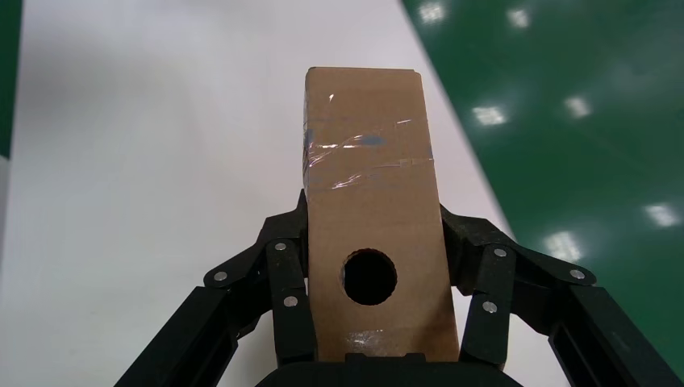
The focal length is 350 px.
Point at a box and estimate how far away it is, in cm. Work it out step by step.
Location: (402, 274)
Endpoints: (309, 223), (439, 207)
Size in the image = sqrt((439 - 309)^2 + (223 - 207)^2) = 131 px
Actual size: about 4.9 cm
Distance = focal length * actual size / size in the image = 350 * 4.9 / 131 = 13.1 cm
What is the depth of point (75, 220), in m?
0.382
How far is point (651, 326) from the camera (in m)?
0.465
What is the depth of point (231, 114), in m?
0.470
